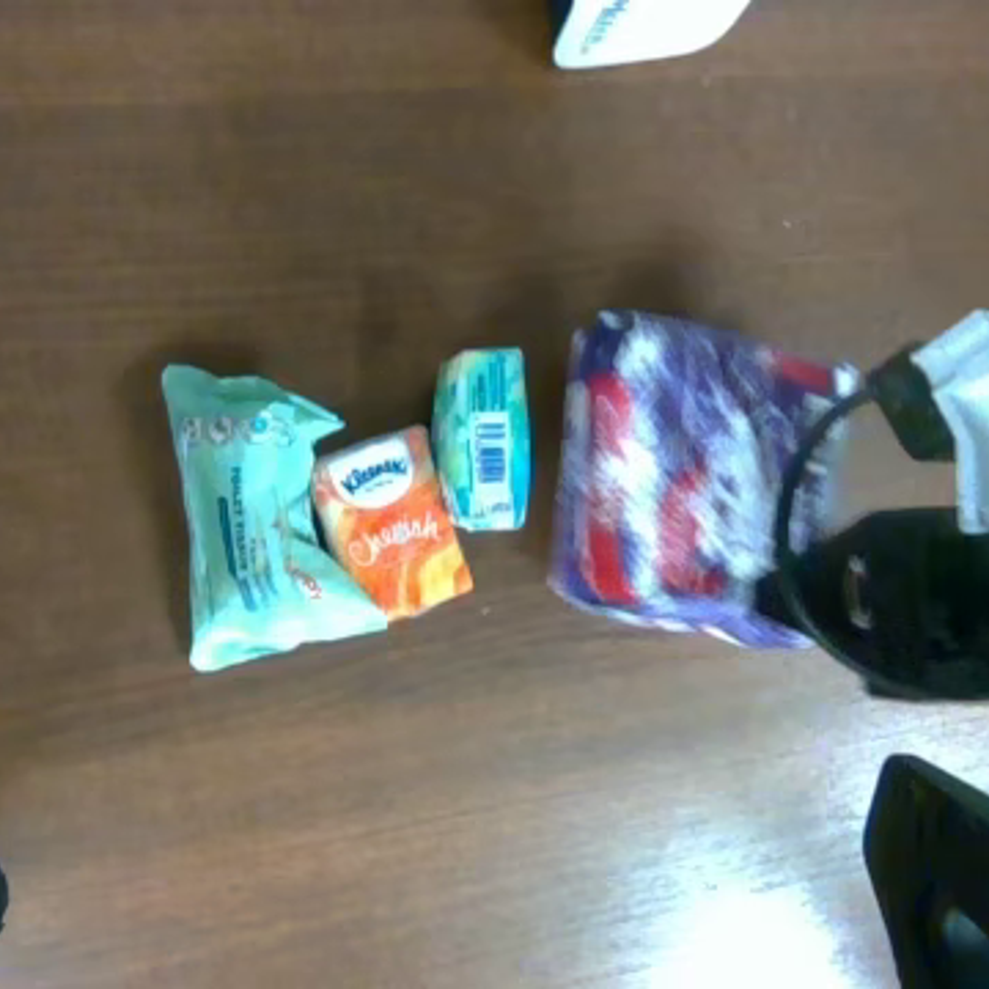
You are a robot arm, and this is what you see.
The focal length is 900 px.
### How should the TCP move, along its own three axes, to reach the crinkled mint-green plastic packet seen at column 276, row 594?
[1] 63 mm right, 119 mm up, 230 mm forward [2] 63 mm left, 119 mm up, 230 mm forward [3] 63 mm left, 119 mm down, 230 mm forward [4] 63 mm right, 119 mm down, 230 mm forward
[3] 63 mm left, 119 mm down, 230 mm forward

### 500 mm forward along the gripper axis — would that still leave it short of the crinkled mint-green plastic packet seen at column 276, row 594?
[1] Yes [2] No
[2] No

